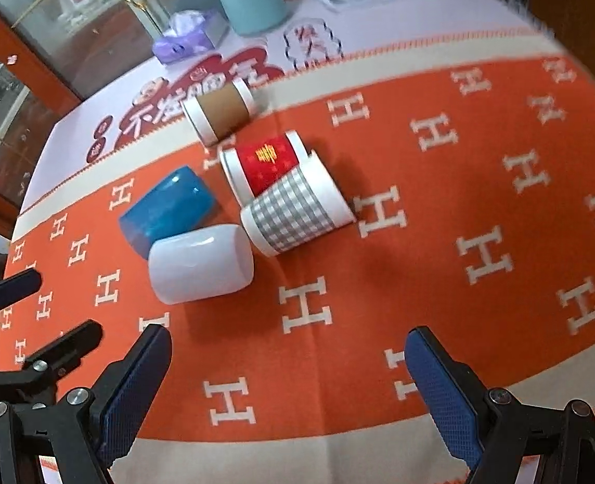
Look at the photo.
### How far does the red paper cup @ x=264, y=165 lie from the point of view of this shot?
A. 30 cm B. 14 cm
A

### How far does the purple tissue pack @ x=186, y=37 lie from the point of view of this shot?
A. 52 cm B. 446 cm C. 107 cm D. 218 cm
A

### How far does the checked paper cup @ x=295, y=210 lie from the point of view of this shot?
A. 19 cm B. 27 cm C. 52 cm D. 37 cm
B

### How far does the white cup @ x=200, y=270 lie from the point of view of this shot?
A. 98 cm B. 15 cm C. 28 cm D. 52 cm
C

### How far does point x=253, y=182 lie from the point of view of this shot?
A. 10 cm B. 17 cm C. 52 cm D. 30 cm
D

